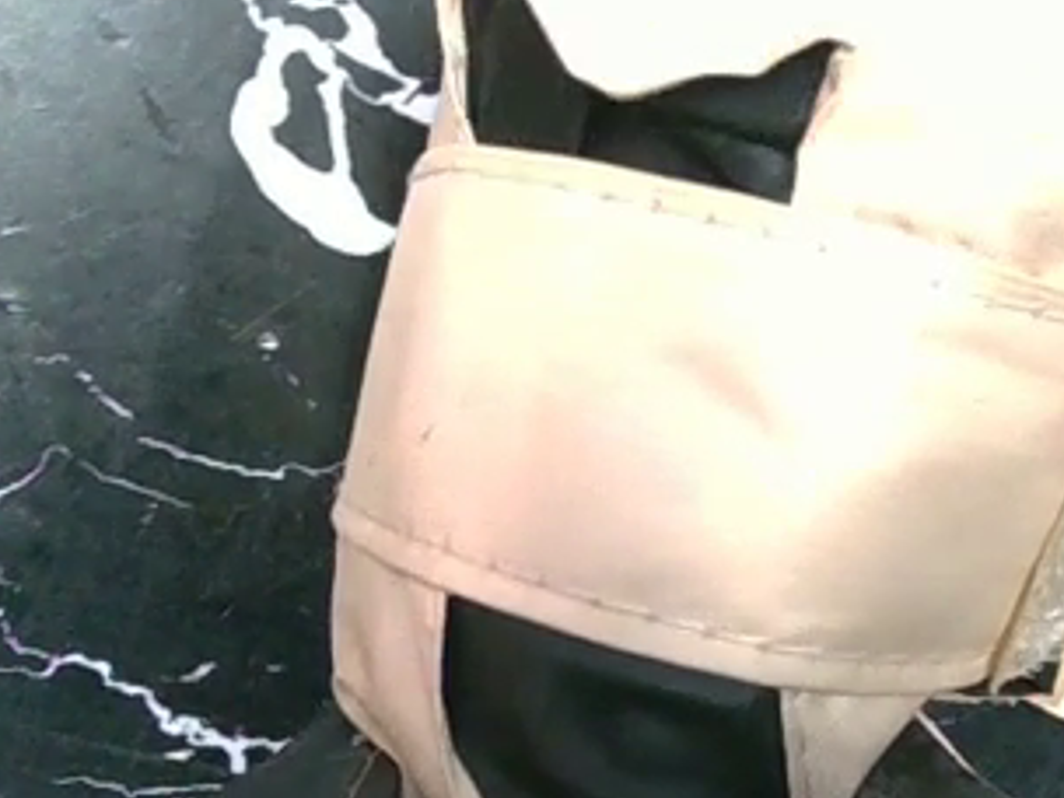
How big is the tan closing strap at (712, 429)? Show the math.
True size ≈ 5.1 cm
Endpoints: (372, 340), (1063, 521)
Size in the image = √((1063 - 372)² + (521 - 340)²) = 714 px
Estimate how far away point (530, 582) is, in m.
0.101
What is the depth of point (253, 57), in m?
0.141
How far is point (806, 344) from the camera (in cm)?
9.5
